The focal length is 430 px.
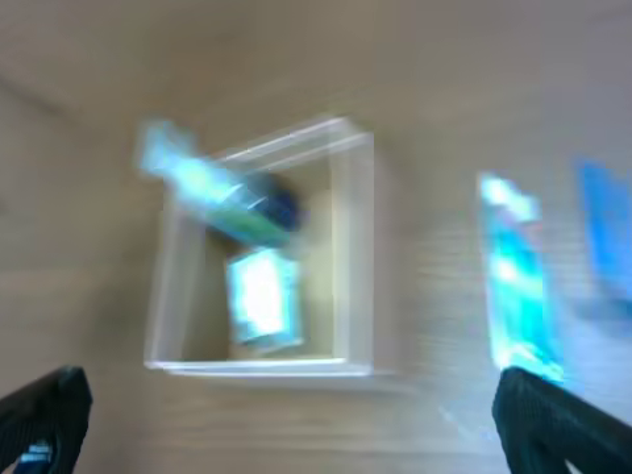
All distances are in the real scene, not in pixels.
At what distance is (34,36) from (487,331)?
2.755ft

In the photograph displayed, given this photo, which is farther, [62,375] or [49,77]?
[49,77]

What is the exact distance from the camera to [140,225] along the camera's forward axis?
60.0cm

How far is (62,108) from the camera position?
35.35 inches

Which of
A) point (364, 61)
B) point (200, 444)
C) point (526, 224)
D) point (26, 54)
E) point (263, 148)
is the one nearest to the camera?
point (526, 224)

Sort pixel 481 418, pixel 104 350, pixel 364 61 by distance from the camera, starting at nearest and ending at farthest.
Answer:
pixel 481 418, pixel 364 61, pixel 104 350

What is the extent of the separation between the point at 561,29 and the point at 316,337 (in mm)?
343

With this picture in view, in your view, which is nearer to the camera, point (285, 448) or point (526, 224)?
point (526, 224)

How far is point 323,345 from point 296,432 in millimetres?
79

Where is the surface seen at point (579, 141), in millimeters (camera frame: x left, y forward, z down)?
(-202, 341, -73)

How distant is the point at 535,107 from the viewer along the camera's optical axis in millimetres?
368

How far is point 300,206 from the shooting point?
455 mm

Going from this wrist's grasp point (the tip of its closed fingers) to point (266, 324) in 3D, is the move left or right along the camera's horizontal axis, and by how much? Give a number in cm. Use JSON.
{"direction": "left", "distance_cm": 4.0}

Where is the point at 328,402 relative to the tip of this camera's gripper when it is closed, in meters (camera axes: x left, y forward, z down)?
(-0.017, 0.277, 0.109)

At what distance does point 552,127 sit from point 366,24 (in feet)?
0.829

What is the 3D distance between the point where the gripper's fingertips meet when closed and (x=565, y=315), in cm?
27.9

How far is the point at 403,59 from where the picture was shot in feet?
1.496

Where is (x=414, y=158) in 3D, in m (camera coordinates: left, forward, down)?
(-0.092, 0.410, -0.074)

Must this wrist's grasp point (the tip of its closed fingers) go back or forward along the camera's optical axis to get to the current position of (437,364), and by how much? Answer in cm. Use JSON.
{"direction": "forward", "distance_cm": 24.3}

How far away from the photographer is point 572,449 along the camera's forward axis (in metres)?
0.073

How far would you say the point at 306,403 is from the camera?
381mm

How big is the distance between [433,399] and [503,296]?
0.093m

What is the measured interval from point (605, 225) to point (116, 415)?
1.738ft

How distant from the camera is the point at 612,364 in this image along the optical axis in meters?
0.285

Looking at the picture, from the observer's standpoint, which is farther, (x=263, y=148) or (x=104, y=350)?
(x=104, y=350)

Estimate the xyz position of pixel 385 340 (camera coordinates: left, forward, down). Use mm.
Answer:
(-57, 364, 87)

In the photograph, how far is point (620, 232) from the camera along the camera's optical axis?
0.307m
